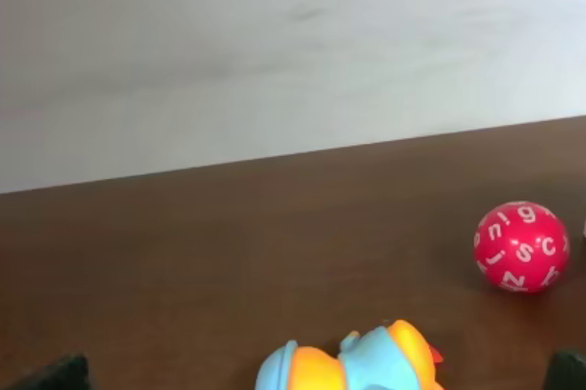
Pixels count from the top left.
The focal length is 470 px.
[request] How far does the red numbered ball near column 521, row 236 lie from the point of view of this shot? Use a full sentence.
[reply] Looking through the camera, the red numbered ball near column 521, row 236 is about 31.8 cm away.
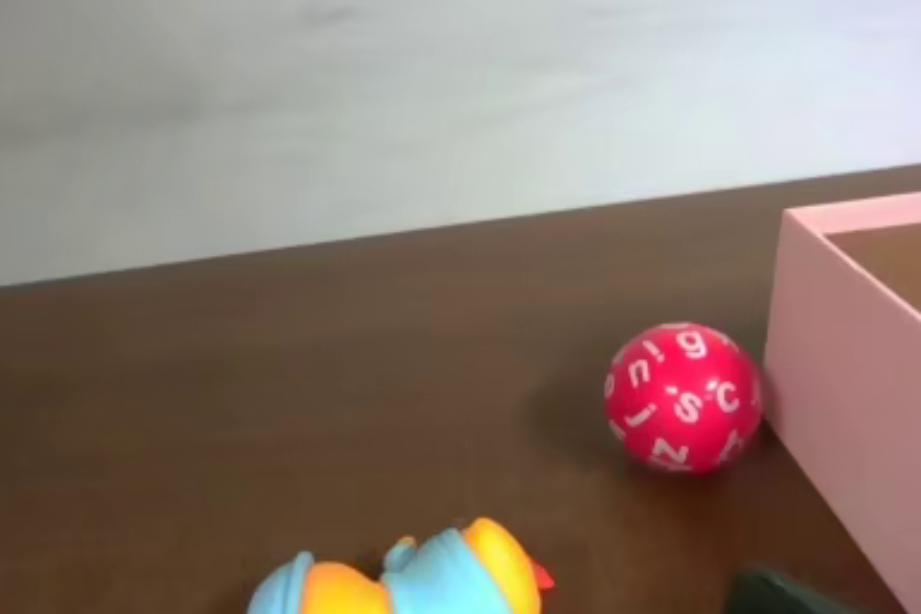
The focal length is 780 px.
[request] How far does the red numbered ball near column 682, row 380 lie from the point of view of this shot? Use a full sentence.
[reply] Looking through the camera, the red numbered ball near column 682, row 380 is about 31.9 cm away.
